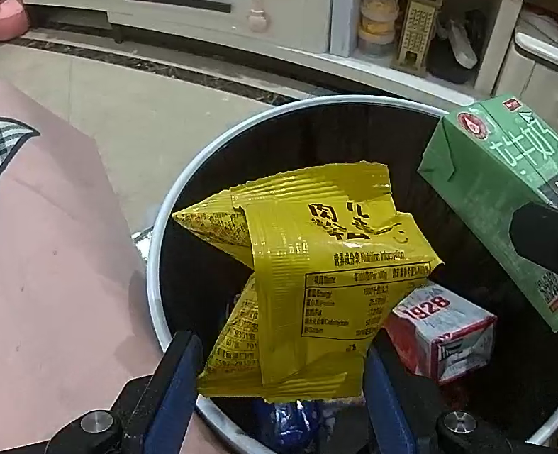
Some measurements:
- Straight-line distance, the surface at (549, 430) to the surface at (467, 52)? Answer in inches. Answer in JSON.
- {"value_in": 40.1}
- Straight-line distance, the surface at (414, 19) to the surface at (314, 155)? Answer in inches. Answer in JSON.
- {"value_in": 31.9}
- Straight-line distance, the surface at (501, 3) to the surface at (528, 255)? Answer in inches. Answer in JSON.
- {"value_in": 35.0}
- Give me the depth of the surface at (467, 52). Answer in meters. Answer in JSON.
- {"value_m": 0.936}
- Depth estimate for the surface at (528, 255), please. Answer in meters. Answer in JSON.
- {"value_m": 0.122}
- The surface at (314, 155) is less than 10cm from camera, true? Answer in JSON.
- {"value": false}
